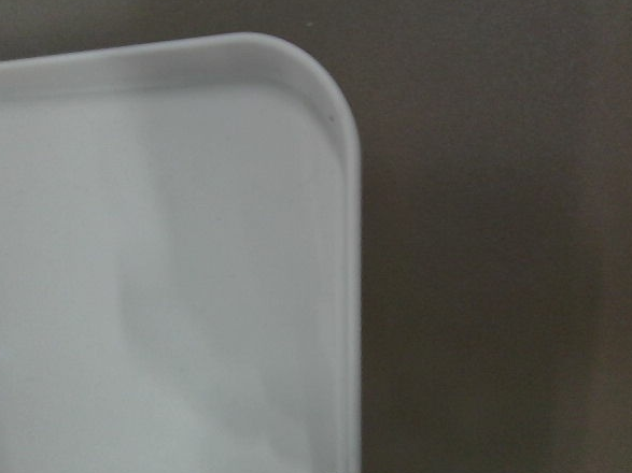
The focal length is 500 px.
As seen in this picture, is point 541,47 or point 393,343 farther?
point 393,343

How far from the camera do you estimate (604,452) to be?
17.7cm

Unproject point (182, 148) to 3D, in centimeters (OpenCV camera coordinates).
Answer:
(-5.3, -3.5, 19.6)

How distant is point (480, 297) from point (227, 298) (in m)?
0.096

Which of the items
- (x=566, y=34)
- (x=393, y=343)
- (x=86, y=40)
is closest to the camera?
(x=566, y=34)

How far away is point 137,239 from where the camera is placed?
0.204 m

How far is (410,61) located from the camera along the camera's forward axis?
0.589 ft

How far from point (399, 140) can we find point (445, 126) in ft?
0.054

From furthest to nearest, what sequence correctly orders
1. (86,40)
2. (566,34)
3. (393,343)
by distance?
(86,40), (393,343), (566,34)

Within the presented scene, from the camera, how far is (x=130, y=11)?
20.7 cm

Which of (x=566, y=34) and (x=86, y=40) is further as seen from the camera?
(x=86, y=40)

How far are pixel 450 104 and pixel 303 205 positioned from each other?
6.4cm

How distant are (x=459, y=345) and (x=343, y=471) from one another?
0.066 meters

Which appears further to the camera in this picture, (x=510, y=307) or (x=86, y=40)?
(x=86, y=40)

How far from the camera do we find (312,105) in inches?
7.28

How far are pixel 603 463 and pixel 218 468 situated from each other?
0.477 ft

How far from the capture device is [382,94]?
18.4cm

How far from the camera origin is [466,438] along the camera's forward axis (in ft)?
0.623

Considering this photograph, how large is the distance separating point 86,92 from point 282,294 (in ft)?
0.382

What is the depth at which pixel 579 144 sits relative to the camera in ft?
0.552

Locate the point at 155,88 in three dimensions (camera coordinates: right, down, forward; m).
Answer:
(-0.063, -0.058, 0.196)

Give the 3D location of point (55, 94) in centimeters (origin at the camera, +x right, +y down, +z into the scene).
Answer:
(-11.1, -6.1, 21.0)

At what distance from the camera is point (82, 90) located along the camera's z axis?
20.5cm
